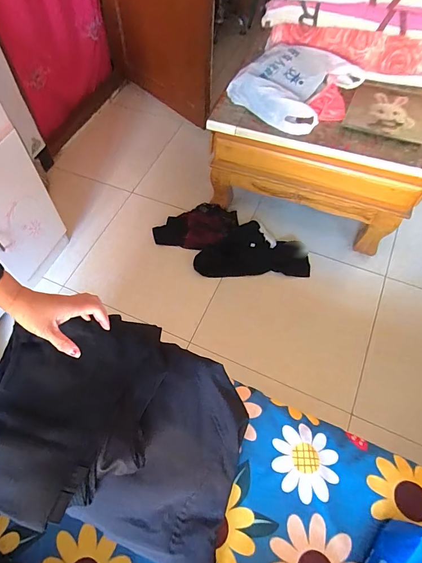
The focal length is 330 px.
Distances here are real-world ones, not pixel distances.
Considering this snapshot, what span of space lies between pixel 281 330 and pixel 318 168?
617mm

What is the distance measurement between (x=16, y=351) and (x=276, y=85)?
1143 mm

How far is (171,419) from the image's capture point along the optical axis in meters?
0.525

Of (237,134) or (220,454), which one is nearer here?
(220,454)

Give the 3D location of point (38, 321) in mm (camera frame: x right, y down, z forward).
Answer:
(-239, 56, 427)

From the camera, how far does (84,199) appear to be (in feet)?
5.527

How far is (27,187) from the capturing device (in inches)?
43.25

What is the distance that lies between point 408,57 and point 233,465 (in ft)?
4.733

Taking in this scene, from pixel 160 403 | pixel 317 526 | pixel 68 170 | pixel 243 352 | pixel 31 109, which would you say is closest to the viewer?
pixel 160 403

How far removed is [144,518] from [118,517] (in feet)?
0.133

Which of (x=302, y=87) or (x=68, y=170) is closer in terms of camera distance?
(x=302, y=87)

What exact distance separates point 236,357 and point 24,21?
165.0cm

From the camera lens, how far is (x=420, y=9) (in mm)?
1196

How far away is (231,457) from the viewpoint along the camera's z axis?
539mm

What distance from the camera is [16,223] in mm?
1134

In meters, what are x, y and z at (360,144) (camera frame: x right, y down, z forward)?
(0.475, -0.444, 1.203)

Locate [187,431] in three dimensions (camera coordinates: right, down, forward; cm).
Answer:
(-4.2, 24.5, 52.6)

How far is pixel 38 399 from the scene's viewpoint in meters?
0.462

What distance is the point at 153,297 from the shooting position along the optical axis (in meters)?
1.481

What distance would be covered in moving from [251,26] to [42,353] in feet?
8.180

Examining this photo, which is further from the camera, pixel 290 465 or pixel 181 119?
pixel 181 119

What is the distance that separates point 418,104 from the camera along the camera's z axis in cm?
128.6

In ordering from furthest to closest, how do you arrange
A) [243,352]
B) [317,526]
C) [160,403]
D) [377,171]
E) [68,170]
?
[68,170]
[243,352]
[377,171]
[317,526]
[160,403]
